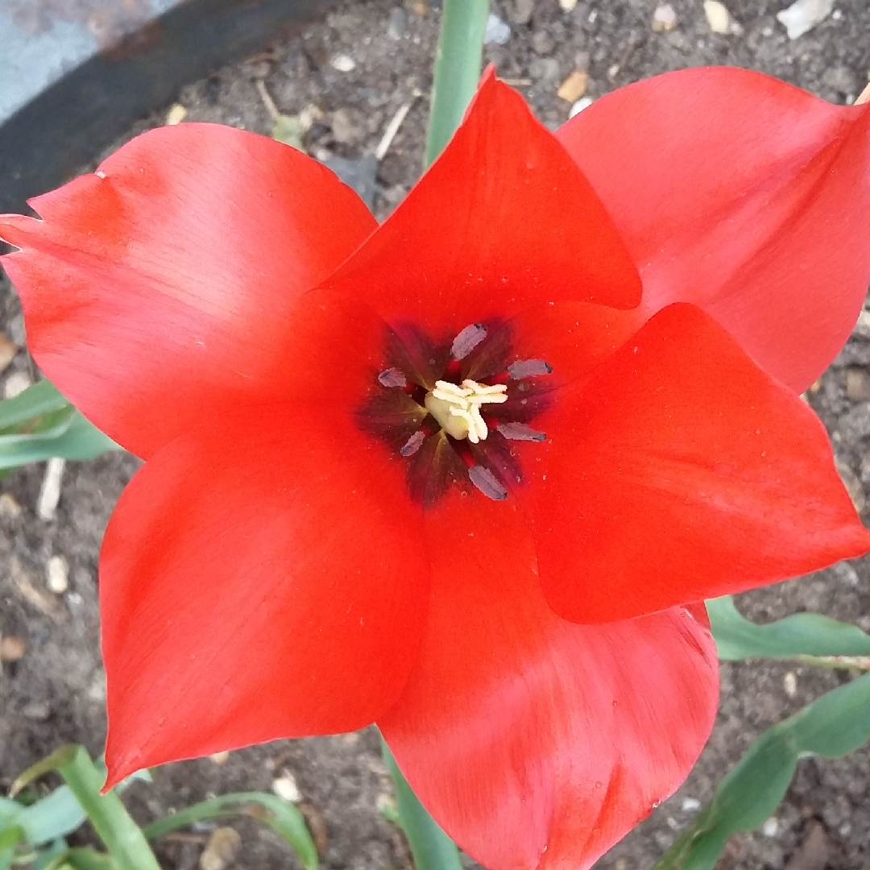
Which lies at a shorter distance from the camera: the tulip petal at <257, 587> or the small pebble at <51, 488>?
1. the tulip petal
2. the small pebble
1. the tulip petal
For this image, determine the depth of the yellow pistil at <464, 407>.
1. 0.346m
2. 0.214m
2. 0.214m
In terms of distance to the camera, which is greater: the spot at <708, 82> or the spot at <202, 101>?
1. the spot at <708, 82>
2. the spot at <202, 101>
2. the spot at <202, 101>
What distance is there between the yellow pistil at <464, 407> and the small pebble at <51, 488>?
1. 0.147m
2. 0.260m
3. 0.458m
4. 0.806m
1. 0.147m
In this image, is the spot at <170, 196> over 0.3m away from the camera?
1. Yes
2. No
2. No
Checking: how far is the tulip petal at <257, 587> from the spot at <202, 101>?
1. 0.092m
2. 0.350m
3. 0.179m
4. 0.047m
3. 0.179m
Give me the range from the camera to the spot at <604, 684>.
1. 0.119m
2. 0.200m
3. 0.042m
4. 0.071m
2. 0.200m
